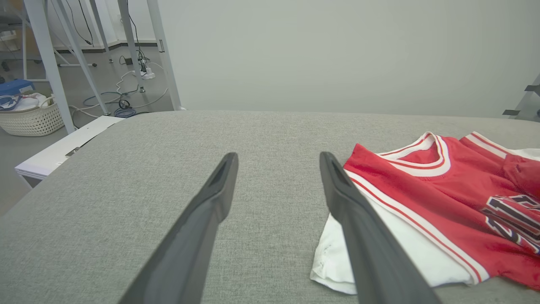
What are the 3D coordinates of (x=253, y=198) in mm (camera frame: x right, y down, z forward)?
(-18, 61, 237)

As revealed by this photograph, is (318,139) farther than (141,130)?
No

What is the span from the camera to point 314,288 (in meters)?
0.169

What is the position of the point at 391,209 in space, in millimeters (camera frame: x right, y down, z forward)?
(134, 71, 223)

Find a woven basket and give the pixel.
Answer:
(29, 118)

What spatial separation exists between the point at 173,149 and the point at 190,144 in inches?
1.04

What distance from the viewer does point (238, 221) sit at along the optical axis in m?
0.214

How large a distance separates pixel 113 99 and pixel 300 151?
4.819 feet

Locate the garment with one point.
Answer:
(443,194)

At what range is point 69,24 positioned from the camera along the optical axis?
89.9 centimetres

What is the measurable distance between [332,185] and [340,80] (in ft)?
1.997

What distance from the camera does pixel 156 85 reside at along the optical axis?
5.046 ft

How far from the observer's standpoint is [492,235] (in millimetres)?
193

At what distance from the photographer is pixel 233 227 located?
0.208 m

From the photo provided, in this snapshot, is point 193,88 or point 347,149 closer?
point 347,149

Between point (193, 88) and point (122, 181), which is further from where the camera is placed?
point (193, 88)

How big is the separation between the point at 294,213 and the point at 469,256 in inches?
6.66

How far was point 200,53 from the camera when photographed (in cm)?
59.1

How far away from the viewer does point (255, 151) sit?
30.7 centimetres
